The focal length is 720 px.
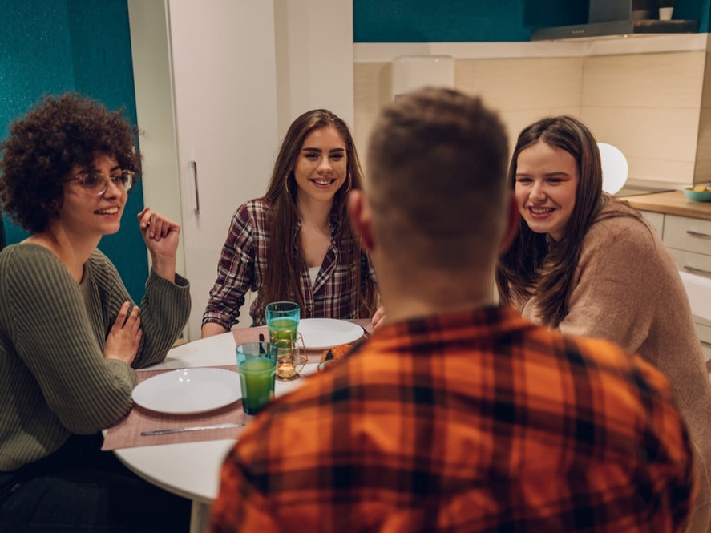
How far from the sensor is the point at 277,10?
133 inches

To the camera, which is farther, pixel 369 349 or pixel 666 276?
pixel 666 276

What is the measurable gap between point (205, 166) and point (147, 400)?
6.30 ft

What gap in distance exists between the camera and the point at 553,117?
1682 millimetres

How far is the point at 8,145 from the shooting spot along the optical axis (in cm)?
163

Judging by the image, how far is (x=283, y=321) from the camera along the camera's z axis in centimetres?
172

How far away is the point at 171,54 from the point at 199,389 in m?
2.00

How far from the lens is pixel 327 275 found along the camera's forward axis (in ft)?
7.56

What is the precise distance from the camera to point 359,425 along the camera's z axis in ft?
2.05

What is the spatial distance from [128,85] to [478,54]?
1898mm

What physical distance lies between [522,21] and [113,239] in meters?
2.58

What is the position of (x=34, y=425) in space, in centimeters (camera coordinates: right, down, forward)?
(-67, 33, 149)

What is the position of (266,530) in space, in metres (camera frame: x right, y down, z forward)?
(-0.08, 0.23, 0.63)

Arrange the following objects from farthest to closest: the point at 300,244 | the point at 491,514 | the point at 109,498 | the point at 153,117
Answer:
the point at 153,117
the point at 300,244
the point at 109,498
the point at 491,514

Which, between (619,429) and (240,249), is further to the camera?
(240,249)

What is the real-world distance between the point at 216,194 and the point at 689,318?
2242mm

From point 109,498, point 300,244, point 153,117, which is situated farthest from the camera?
point 153,117

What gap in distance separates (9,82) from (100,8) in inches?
23.0

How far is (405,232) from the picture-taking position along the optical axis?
0.66 meters

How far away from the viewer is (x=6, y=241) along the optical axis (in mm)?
3364

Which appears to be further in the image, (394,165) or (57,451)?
(57,451)

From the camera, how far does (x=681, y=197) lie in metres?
3.68

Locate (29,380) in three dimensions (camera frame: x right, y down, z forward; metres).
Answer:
(-0.68, 0.24, 1.48)
